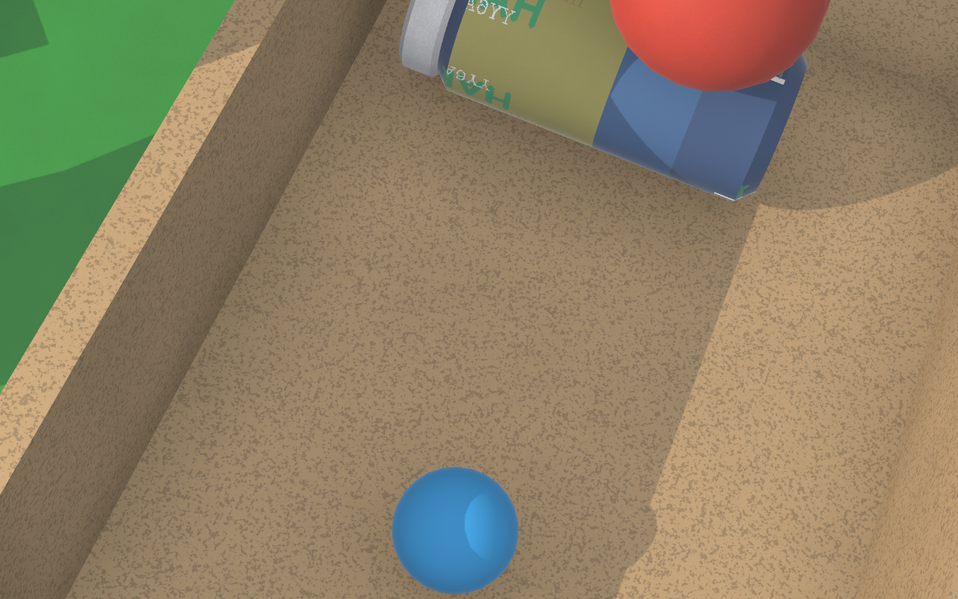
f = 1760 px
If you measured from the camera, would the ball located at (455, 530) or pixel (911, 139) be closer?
The ball located at (455, 530)
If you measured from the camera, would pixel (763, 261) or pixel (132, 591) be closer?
Pixel (132, 591)
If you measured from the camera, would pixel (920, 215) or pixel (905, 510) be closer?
Pixel (905, 510)
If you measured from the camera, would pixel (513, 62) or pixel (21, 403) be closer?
Pixel (21, 403)
